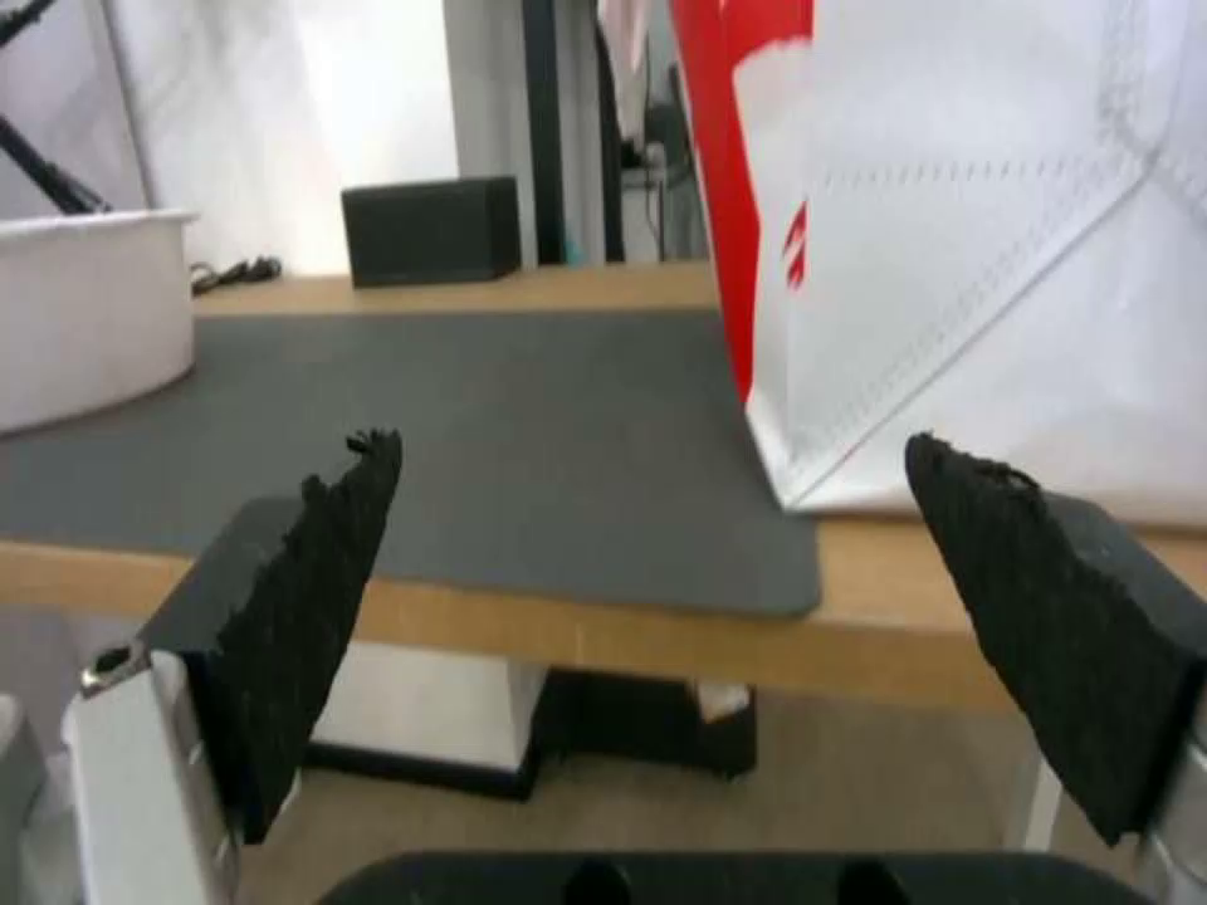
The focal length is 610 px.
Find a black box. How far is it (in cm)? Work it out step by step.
Pixel: (421, 230)
Endpoints: (347, 238), (518, 226)
Apparent span = √((518 - 347)² + (238 - 226)²) = 171 px
True span ≈ 22.3 cm
Distance = focal length · true span / apparent span = 610 · 22.3 / 171 = 79.5 cm
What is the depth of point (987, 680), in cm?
19.3
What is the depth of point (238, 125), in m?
0.923
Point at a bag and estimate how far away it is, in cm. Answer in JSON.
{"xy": [957, 186], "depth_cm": 20.7}
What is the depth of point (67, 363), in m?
0.391
